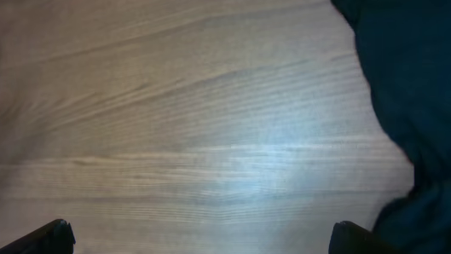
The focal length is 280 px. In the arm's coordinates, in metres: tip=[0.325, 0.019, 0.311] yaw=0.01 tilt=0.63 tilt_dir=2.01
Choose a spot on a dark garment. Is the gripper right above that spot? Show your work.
Dark garment: pixel (411, 18)
Going straight down, the gripper lands at: (267, 187)
Error right in the image ≈ 0.187 m
Error up in the image ≈ 0.216 m
Image right, in the arm's axes = (cos(yaw), sin(yaw)) = (cos(0.01), sin(0.01)) = (1.000, 0.010)
Image up, in the arm's axes = (-sin(yaw), cos(yaw)) = (-0.010, 1.000)
Move = error right × image right + error up × image up = 0.187 × (1.000, 0.010) + 0.216 × (-0.010, 1.000) = (0.185, 0.218) m
Goal = tip + move = (0.325, 0.019) + (0.185, 0.218) = (0.510, 0.237) m
Distance to move = √(0.185² + 0.218²) = 0.286 m
Lined up (within 0.02 m)? 0.286 ≥ 0.02, so no
